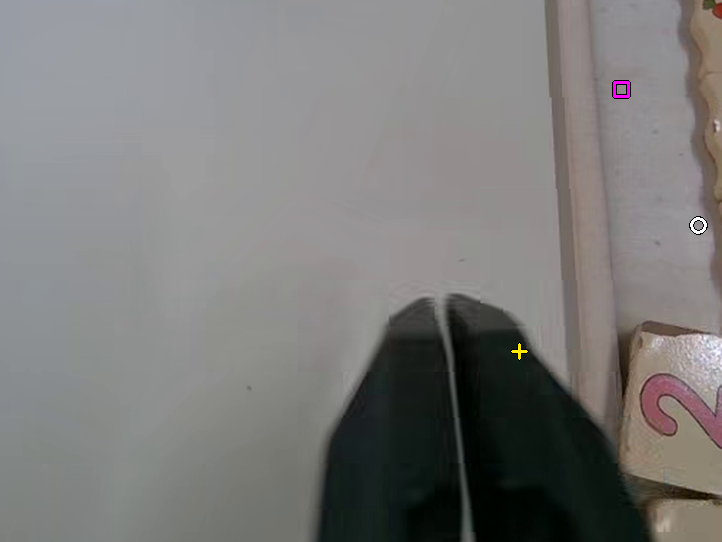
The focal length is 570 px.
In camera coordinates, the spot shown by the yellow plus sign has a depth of 7.7 cm.
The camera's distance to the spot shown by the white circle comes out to 13.8 cm.
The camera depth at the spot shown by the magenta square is 15.2 cm.
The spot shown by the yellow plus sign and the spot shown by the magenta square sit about 10.9 cm from each other.
